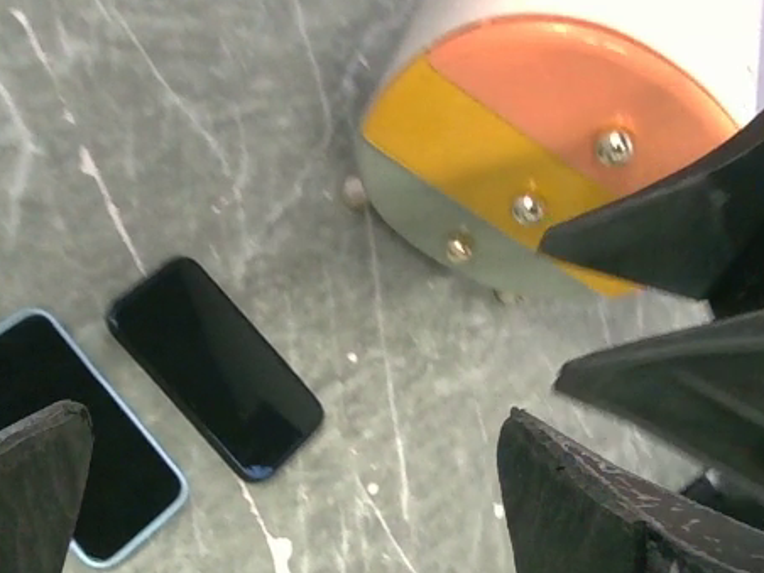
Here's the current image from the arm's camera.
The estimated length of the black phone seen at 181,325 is 15 centimetres.
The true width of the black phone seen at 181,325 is 8 centimetres.
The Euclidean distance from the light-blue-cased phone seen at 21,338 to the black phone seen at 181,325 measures 10 centimetres.
